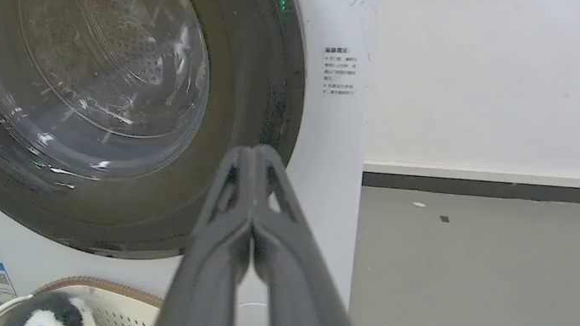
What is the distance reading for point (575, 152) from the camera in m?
0.954

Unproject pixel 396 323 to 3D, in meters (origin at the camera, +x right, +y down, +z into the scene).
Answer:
(0.176, 0.267, 0.730)

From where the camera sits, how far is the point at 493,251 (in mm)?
882

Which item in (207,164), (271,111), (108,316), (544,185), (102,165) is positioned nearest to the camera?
(271,111)

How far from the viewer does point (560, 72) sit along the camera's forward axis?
86.7 cm

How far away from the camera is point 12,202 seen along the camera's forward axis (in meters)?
0.495

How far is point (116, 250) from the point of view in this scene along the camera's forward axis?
51.1 cm

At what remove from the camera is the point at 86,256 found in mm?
570

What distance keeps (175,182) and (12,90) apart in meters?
0.247

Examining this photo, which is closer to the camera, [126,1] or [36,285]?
[126,1]

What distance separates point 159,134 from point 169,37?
0.121 m

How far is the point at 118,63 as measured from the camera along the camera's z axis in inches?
18.40

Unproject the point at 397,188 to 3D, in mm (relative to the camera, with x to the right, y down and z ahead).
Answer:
(263, 62, 1064)

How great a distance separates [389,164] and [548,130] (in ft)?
1.098

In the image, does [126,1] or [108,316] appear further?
[108,316]

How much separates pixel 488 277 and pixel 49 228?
755mm

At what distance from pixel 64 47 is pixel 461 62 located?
2.441 ft

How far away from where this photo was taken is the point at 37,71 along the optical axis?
1.578 feet

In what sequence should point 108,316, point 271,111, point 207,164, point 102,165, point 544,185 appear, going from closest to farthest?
1. point 271,111
2. point 207,164
3. point 102,165
4. point 108,316
5. point 544,185

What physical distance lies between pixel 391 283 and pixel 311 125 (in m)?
0.492

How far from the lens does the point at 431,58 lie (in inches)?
34.49

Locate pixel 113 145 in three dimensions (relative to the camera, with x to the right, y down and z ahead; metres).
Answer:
(-0.226, -0.022, 0.512)

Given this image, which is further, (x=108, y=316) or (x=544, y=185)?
(x=544, y=185)
